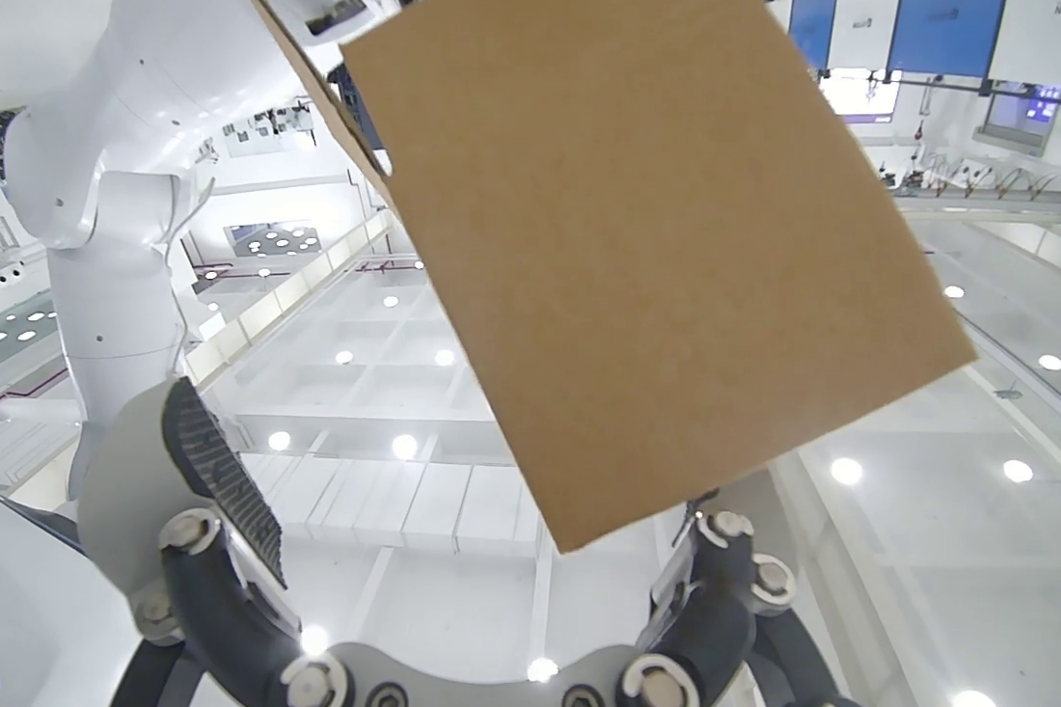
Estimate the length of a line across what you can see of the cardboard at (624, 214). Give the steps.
Physical span: about 7.4 cm
Edges: (444, 305), (831, 111)
Apparent span = sqrt((831 - 444)^2 + (305 - 111)^2) = 433 px
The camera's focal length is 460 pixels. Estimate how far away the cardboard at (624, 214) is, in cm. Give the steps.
Depth = focal length * physical span / apparent span = 460 * 7.4 / 433 = 7.9 cm
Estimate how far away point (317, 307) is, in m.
7.99
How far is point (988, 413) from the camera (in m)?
3.73
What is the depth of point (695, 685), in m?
0.07
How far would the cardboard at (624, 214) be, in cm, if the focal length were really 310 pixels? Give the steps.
Depth = focal length * physical span / apparent span = 310 * 7.4 / 433 = 5.3 cm
